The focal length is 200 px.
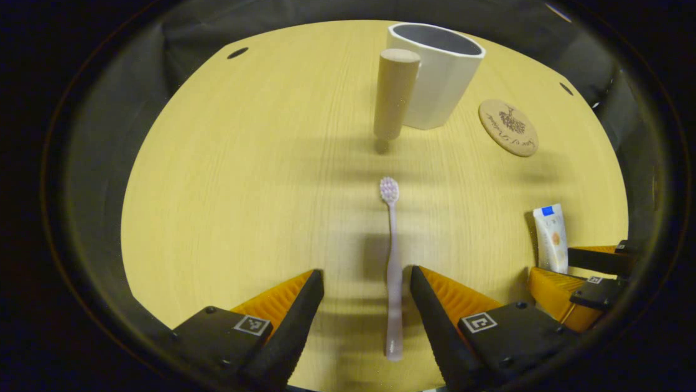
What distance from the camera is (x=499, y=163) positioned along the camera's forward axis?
16.1 cm

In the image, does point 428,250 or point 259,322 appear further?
point 428,250

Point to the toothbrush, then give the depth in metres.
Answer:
(392,273), 0.139 metres

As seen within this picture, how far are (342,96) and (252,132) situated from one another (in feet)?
0.378

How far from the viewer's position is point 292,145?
18.7 centimetres

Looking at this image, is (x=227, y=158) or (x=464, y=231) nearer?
(x=464, y=231)

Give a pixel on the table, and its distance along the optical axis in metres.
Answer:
[241,198], 0.174 metres

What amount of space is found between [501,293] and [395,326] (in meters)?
0.107

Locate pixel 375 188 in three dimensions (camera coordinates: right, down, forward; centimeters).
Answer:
(2.4, -0.7, 16.6)

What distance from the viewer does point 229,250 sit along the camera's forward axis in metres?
0.158

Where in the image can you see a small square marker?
[480, 322]

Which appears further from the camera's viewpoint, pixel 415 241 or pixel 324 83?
pixel 324 83

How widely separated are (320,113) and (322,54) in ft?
0.562

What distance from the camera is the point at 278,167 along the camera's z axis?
18.1cm

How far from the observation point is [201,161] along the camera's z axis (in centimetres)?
19.8

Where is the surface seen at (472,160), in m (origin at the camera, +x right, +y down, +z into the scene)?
(0.123, -0.040, 0.165)

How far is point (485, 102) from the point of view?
184 millimetres

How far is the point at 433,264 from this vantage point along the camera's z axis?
0.463 ft

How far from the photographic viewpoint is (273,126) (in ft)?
0.652
